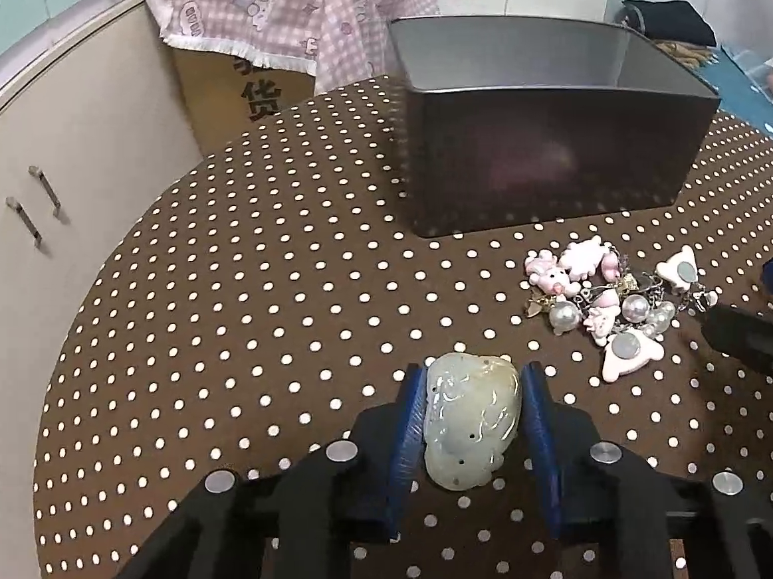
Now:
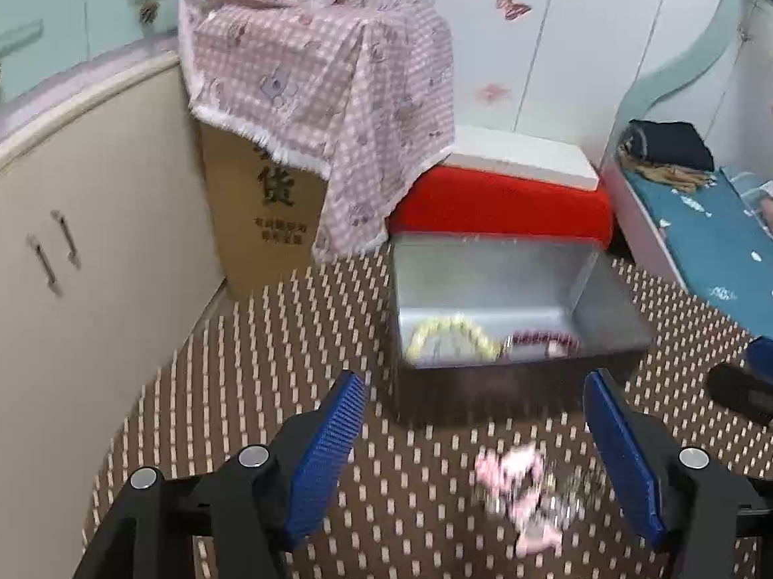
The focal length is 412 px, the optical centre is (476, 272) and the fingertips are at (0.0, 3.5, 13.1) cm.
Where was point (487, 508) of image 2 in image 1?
[553, 317]
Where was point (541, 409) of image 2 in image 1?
[595, 205]
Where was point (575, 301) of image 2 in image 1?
[614, 81]
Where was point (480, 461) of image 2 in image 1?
[532, 262]
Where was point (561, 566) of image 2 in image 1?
[666, 396]
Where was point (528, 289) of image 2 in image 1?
[557, 77]
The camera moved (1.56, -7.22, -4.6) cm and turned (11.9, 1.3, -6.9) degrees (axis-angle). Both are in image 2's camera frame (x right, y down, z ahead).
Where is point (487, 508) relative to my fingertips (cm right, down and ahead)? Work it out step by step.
In image 1: (553, 317)
Lens distortion: too large to triangulate
Depth by eye ≈ 19.1 cm
Right of the camera ≈ 0.6 cm
Down from the camera ≈ 12.4 cm
From the fingertips = (right, down, depth) - fingertips = (0.6, 12.4, 19.1) - (0.0, 3.5, 13.1) = (0.6, 8.9, 6.0) cm
Between the fingers? no
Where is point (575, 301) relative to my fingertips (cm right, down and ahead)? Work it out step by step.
In image 1: (614, 81)
Lens distortion: too large to triangulate
Depth by eye ≈ 30.7 cm
Right of the camera ≈ 7.5 cm
Down from the camera ≈ 2.3 cm
From the fingertips = (right, down, depth) - fingertips = (7.5, 2.3, 30.7) - (0.0, 3.5, 13.1) = (7.5, -1.2, 17.6) cm
Between the fingers? no
